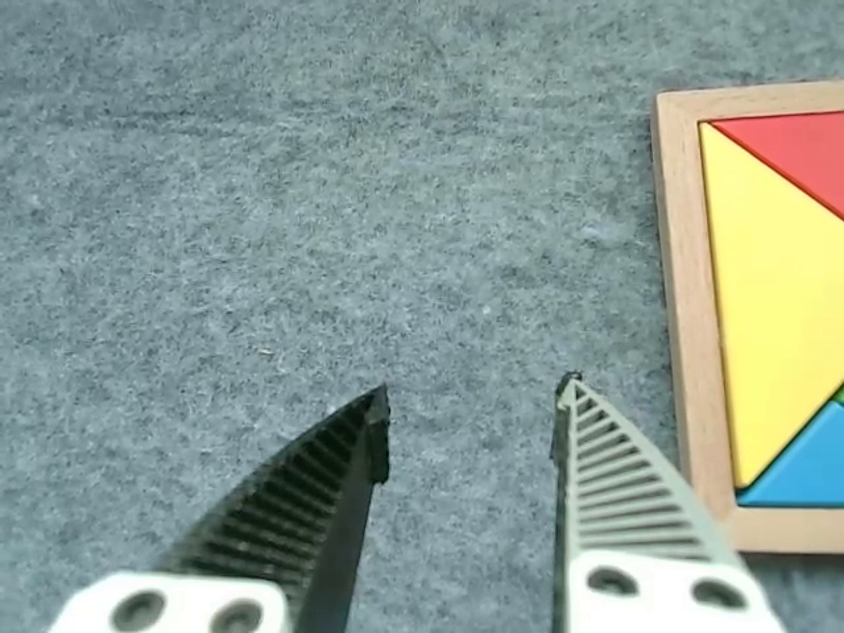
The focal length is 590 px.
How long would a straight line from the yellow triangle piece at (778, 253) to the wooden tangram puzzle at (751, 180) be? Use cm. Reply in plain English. The straight-line distance between the yellow triangle piece at (778, 253) and the wooden tangram puzzle at (751, 180) is 2.2 centimetres.
